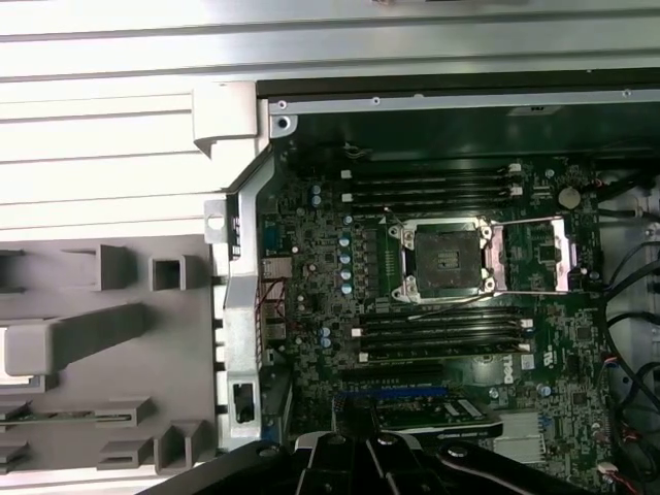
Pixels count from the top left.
Give me the range from the camera to point x=173, y=455.
1) 0.185 metres 2) 0.053 metres 3) 0.345 metres 4) 0.099 metres
3
How far into the scene is point x=275, y=235, counting from the camera?
1) 0.165 metres 2) 0.792 metres 3) 0.361 metres 4) 0.075 metres
3
If I'm looking through this camera, how far away is point x=575, y=223?
1) 0.782 metres 2) 0.370 metres
2
what is distance of point x=312, y=241 to the camera
1) 0.364 metres 2) 0.751 metres
1
When you look at this picture and think about how far things are from the camera, which would you say is nearer, point x=599, y=209 or point x=337, y=438?
1) point x=599, y=209 2) point x=337, y=438
2
camera to point x=289, y=307 distance pls
1) 0.086 metres 2) 0.176 metres 3) 0.359 metres 4) 0.042 metres
3
Kindly provide the distance between point x=337, y=438 and point x=289, y=307.
1) 0.247 metres 2) 0.420 metres 3) 0.146 metres 4) 0.713 metres
1
